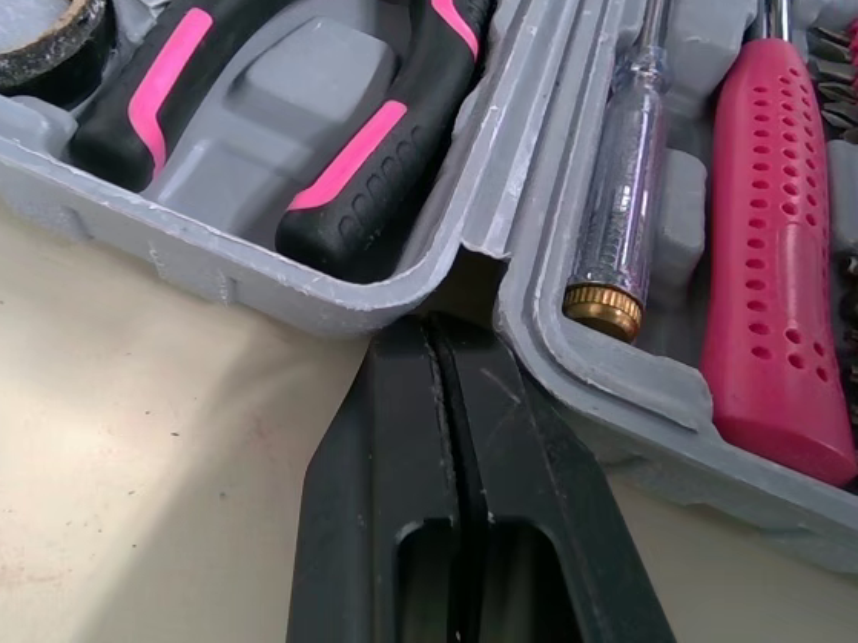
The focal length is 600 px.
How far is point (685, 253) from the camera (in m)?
0.101
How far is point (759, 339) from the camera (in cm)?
8.7
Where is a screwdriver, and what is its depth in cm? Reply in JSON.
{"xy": [768, 359], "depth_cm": 8.5}
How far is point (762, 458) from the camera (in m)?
0.076
